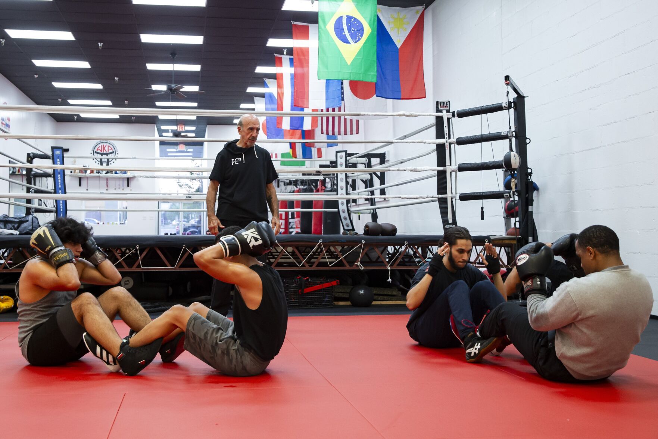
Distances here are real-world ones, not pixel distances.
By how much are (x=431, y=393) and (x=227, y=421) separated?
864 mm

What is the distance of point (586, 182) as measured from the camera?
5.11 meters

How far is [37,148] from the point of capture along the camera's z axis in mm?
7188

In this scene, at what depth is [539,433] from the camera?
1729 mm

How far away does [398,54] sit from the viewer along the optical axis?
729 centimetres

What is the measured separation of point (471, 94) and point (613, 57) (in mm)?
2539

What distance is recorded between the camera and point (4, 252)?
491cm

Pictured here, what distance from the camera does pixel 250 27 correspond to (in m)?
9.82

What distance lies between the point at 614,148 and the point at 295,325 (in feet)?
10.4

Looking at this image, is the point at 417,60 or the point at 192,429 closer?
the point at 192,429

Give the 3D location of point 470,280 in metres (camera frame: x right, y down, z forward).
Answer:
(0.86, 0.37, 3.30)

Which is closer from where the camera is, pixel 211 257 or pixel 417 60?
pixel 211 257

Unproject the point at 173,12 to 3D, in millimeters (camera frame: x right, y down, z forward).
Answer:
(-2618, -3478, 9164)

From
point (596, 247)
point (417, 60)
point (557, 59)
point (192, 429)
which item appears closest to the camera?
point (192, 429)

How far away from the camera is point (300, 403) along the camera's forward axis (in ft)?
6.77

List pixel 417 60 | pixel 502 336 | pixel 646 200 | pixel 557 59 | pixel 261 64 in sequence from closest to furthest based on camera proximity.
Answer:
pixel 502 336, pixel 646 200, pixel 557 59, pixel 417 60, pixel 261 64

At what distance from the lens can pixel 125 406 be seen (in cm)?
198

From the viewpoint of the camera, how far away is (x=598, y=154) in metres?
4.97

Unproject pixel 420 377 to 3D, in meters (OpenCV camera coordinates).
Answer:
(0.42, 0.73, 2.53)

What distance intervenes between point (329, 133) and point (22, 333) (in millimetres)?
5944

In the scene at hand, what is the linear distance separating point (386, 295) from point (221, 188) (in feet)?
8.59

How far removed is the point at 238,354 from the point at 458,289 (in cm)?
127
